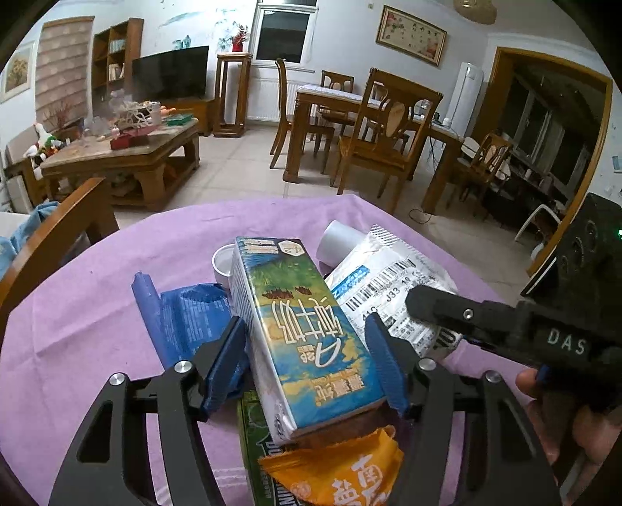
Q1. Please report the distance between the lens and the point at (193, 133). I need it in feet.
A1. 5.5ft.

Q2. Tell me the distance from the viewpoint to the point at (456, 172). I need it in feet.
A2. 7.3ft.

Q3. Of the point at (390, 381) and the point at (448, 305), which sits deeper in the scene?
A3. The point at (448, 305).

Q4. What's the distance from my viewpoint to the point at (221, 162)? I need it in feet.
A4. 7.0ft.

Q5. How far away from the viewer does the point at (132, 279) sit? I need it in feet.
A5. 0.6ft.

